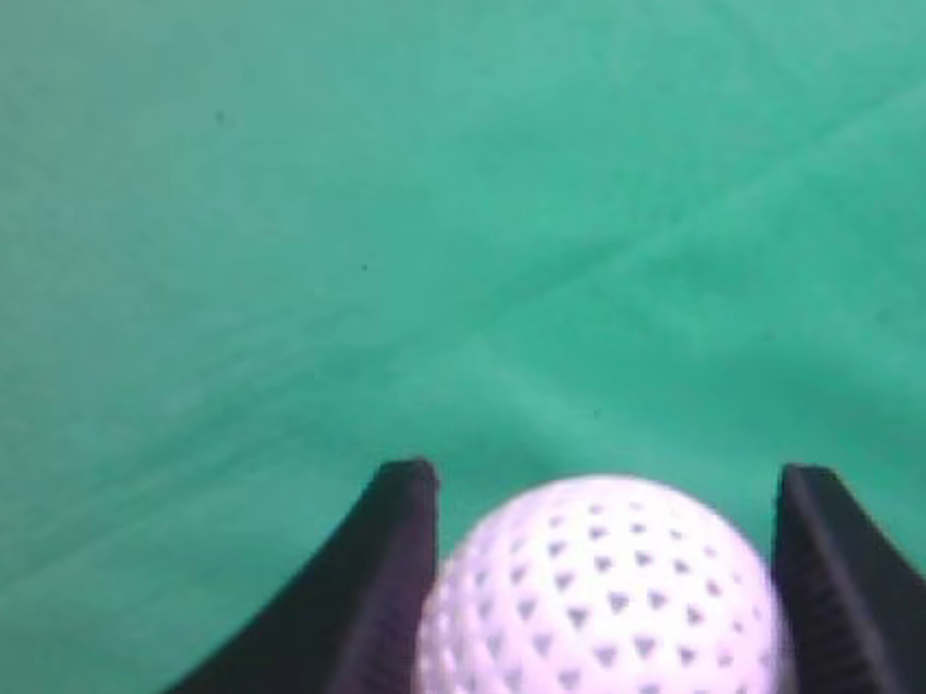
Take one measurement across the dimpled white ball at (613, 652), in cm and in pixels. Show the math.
Actual size ≈ 3.4 cm
Endpoints: (418, 652), (785, 652)
Apparent size = 785 - 418 = 367 px
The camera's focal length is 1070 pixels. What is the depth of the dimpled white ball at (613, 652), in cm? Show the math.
Distance = focal length × actual size / apparent size = 1070 × 3.4 / 367 = 9.9 cm
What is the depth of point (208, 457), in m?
0.228
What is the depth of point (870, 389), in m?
0.228
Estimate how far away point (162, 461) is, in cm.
22.8
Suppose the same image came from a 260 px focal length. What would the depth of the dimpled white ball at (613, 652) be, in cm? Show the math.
Distance = focal length × actual size / apparent size = 260 × 3.4 / 367 = 2.4 cm
